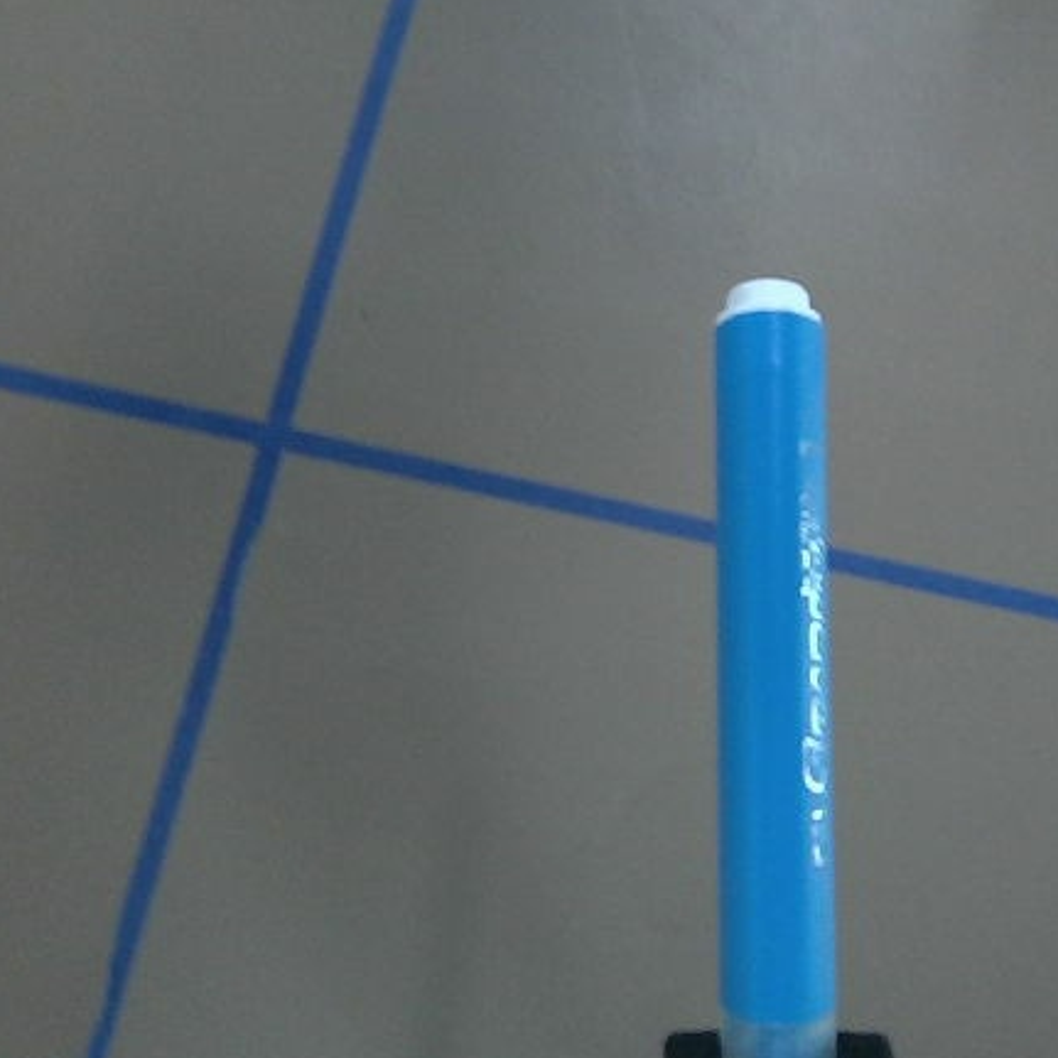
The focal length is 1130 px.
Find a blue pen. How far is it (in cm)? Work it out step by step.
Pixel: (772, 546)
Endpoints: (721, 678), (829, 676)
Span in pixels = √((829 − 721)² + (678 − 676)²) = 108 px
True span ≈ 1.4 cm
Depth = focal length × true span ÷ span in pixels = 1130 × 1.4 ÷ 108 = 14.6 cm
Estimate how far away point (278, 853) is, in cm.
43.1
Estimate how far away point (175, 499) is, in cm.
43.5
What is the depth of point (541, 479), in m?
0.45
